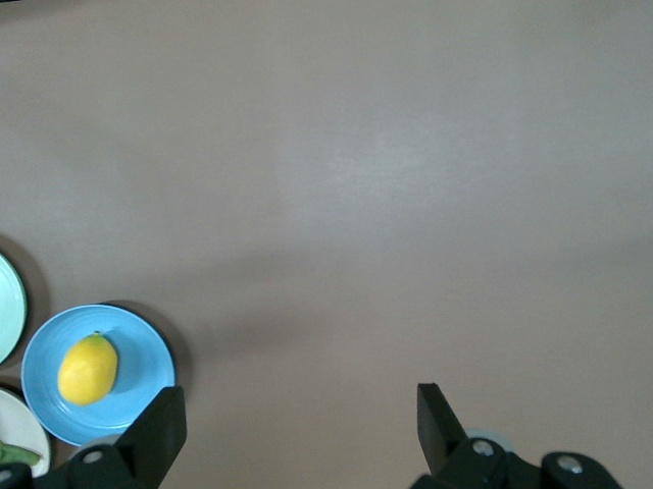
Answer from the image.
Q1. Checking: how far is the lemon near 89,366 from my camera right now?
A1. Estimated at 48.1 cm.

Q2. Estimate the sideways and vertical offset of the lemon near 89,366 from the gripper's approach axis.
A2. The sideways and vertical offset from the gripper's axis to the lemon near 89,366 is 28.1 cm left and 12.4 cm down.

